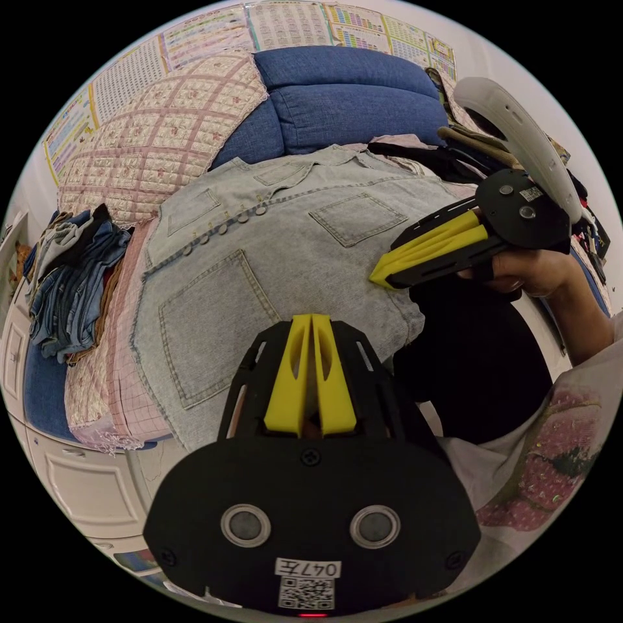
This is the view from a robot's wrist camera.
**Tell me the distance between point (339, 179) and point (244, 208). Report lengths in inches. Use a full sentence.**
The actual distance between point (339, 179) and point (244, 208) is close to 11.8 inches.

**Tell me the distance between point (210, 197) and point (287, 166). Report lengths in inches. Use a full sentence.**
The actual distance between point (210, 197) and point (287, 166) is close to 12.9 inches.

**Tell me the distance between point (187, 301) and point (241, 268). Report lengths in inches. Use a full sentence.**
The actual distance between point (187, 301) and point (241, 268) is close to 5.0 inches.

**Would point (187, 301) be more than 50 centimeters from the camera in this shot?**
No

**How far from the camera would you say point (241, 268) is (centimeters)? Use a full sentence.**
Looking through the camera, point (241, 268) is about 32.5 centimeters away.

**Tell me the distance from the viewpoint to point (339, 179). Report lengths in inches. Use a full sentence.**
Measured from the camera, point (339, 179) is 18.4 inches away.

